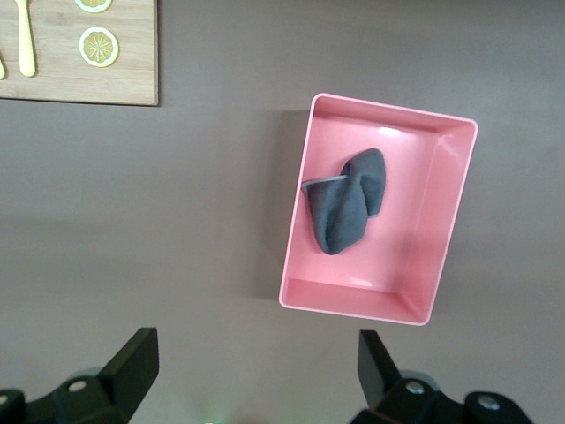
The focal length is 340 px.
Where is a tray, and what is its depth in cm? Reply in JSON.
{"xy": [383, 278], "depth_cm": 63.0}
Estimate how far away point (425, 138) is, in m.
0.585
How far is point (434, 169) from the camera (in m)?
0.584
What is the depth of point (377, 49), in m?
0.557
